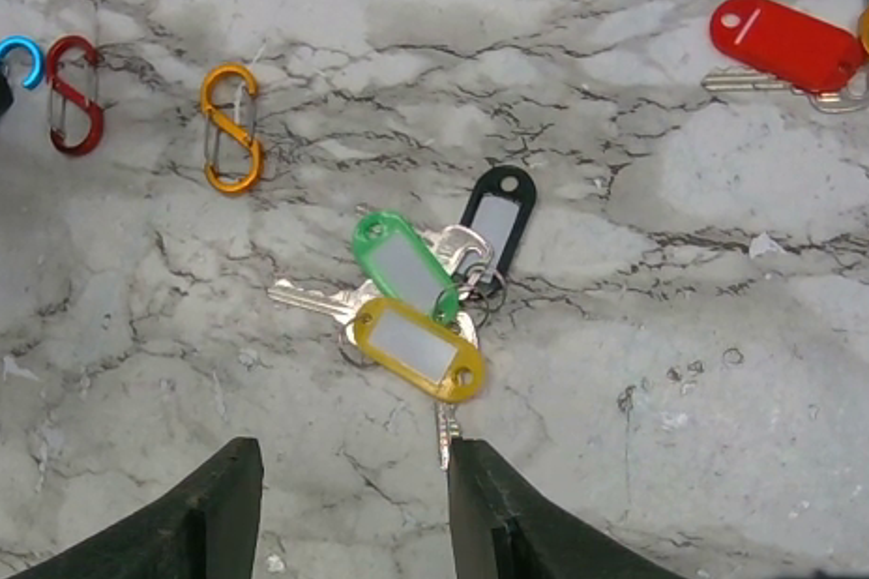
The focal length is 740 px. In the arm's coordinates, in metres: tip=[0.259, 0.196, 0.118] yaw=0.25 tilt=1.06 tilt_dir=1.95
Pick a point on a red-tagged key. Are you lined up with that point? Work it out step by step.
Red-tagged key: at (787, 42)
Where the gripper would land, going straight down: (432, 465)
Error right in the picture ≈ 0.121 m
Error up in the picture ≈ 0.135 m
Picture right, in the arm's axes = (cos(yaw), sin(yaw)) = (cos(0.25), sin(0.25)) = (0.969, 0.247)
Picture up, in the arm's axes = (-sin(yaw), cos(yaw)) = (-0.247, 0.969)
Move = error right · picture right + error up · picture up = 0.121 · (0.969, 0.247) + 0.135 · (-0.247, 0.969) = (0.084, 0.161) m
Target = tip + move = (0.259, 0.196) + (0.084, 0.161) = (0.343, 0.357) m
Distance to move = √(0.084² + 0.161²) = 0.182 m
Lined up (within 0.02 m)? 0.182 ≥ 0.02, so no
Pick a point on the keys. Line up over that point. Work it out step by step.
Keys: at (418, 304)
Where the gripper would land, going straight down: (432, 465)
Error right in the picture ≈ -0.003 m
Error up in the picture ≈ 0.054 m
Picture right, in the arm's axes = (cos(yaw), sin(yaw)) = (cos(0.25), sin(0.25)) = (0.969, 0.247)
Picture up, in the arm's axes = (-sin(yaw), cos(yaw)) = (-0.247, 0.969)
Move = error right · picture right + error up · picture up = -0.003 · (0.969, 0.247) + 0.054 · (-0.247, 0.969) = (-0.016, 0.052) m
Target = tip + move = (0.259, 0.196) + (-0.016, 0.052) = (0.243, 0.248) m
Distance to move = √((-0.016)² + 0.052²) = 0.054 m
Lined up before the move (within 0.02 m)? 0.054 ≥ 0.02, so no
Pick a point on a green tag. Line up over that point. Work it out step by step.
Green tag: at (401, 265)
Where the gripper would land, going straight down: (432, 465)
Error right in the picture ≈ -0.008 m
Error up in the picture ≈ 0.068 m
Picture right, in the arm's axes = (cos(yaw), sin(yaw)) = (cos(0.25), sin(0.25)) = (0.969, 0.247)
Picture up, in the arm's axes = (-sin(yaw), cos(yaw)) = (-0.247, 0.969)
Move = error right · picture right + error up · picture up = -0.008 · (0.969, 0.247) + 0.068 · (-0.247, 0.969) = (-0.025, 0.064) m
Target = tip + move = (0.259, 0.196) + (-0.025, 0.064) = (0.234, 0.260) m
Distance to move = √((-0.025)² + 0.064²) = 0.069 m
Lined up before the move (within 0.02 m)? 0.069 ≥ 0.02, so no
